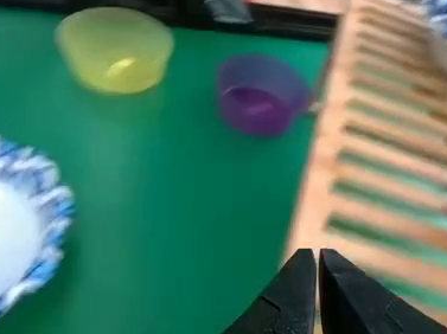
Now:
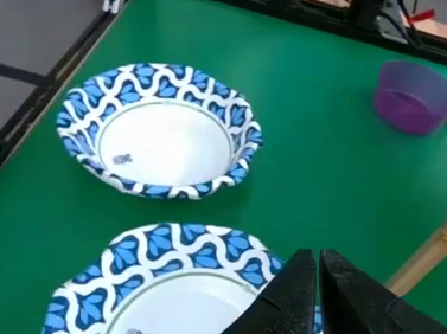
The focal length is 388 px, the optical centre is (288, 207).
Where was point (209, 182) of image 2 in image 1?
[0, 299]
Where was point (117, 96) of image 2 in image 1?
out of view
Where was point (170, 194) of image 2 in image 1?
out of view
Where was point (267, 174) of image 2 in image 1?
[103, 237]
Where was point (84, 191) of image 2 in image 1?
out of view
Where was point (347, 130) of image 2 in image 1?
[192, 151]
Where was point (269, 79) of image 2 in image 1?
[87, 106]
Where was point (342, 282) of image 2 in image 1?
on the gripper
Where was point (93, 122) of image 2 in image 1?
out of view
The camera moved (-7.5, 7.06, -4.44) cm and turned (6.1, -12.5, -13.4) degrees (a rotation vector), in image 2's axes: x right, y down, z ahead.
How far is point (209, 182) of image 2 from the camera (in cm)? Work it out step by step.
Same point in image 1: (0, 299)
Lens distortion: small
With the camera's turn undone = (0, 299) rotated by (-6.1, 12.5, 13.4) degrees = (94, 275)
Disparity in x = 94 - 209 = -115 px
Pixels from centre = 94 - 288 = -194 px
Depth = (focal length · move right - pixels from centre · move ahead) / disparity = (388 · (-7.5) - (-194) · (-4.44)) / (-115) = (-2910 - 861.36) / (-115) = -3771.36 / (-115) = 32.8 cm
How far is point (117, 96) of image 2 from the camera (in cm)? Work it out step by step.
Same point in image 1: out of view, so can't triangulate
Estimated depth ≈ 39.2 cm
